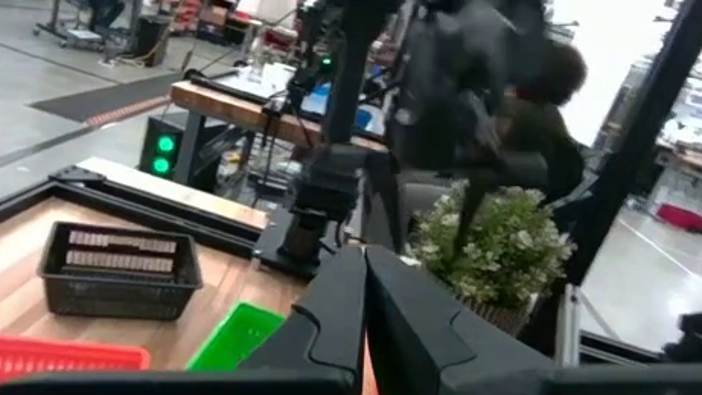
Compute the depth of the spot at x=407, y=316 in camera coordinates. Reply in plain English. From the look of it, the spot at x=407, y=316 is 7.2 centimeters from the camera.
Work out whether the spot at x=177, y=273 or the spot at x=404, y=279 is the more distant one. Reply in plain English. Of the spot at x=177, y=273 and the spot at x=404, y=279, the camera is farther from the spot at x=177, y=273.
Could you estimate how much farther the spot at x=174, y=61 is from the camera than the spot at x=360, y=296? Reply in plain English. Seen from the camera, the spot at x=174, y=61 lies further off than the spot at x=360, y=296 by about 508.8 centimeters.
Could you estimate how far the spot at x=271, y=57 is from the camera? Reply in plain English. The distance between the camera and the spot at x=271, y=57 comes out to 217.2 centimeters.
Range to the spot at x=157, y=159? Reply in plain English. The spot at x=157, y=159 lies at roughly 245.0 centimeters from the camera.
